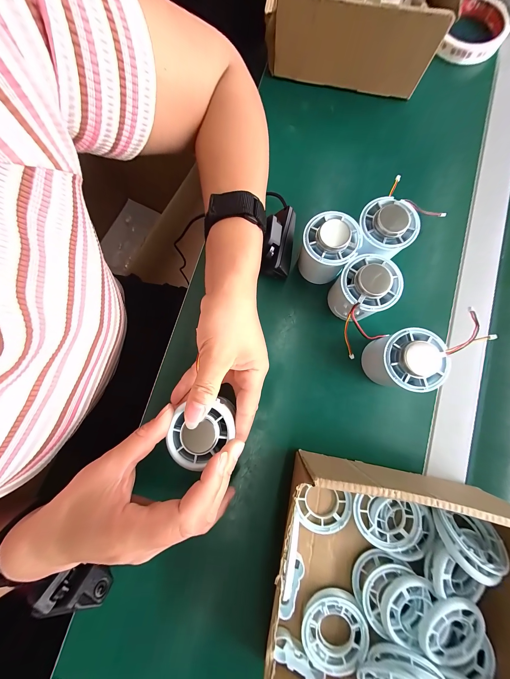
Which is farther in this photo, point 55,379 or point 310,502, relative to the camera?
point 310,502

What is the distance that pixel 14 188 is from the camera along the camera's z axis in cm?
13.3

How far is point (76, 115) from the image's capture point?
0.15m

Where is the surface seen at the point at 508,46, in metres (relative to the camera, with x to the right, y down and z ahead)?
(0.349, -0.404, 0.301)

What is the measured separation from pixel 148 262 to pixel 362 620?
2.541 ft

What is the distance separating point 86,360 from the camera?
0.20 m

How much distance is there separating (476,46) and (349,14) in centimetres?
19.4

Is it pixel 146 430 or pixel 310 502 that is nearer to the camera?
pixel 146 430

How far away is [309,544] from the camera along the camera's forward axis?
21.7 centimetres

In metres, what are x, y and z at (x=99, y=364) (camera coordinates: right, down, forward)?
(-0.158, 0.025, 0.222)

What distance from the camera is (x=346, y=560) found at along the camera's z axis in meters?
0.21

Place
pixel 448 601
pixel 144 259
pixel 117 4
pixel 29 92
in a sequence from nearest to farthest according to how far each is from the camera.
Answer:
pixel 29 92 < pixel 117 4 < pixel 448 601 < pixel 144 259

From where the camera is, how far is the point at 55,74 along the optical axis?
0.13m

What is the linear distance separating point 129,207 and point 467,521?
55.85 inches

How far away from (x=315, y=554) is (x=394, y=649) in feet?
0.26

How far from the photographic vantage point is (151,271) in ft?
2.15

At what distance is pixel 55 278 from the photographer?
16.3 centimetres

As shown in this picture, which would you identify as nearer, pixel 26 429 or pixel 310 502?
pixel 26 429

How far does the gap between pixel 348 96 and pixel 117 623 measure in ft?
2.31

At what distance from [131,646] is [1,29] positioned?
0.49 m

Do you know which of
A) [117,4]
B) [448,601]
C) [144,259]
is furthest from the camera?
[144,259]

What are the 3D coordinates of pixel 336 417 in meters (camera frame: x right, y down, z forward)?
(0.088, 0.084, 0.235)

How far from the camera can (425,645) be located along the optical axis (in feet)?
0.59
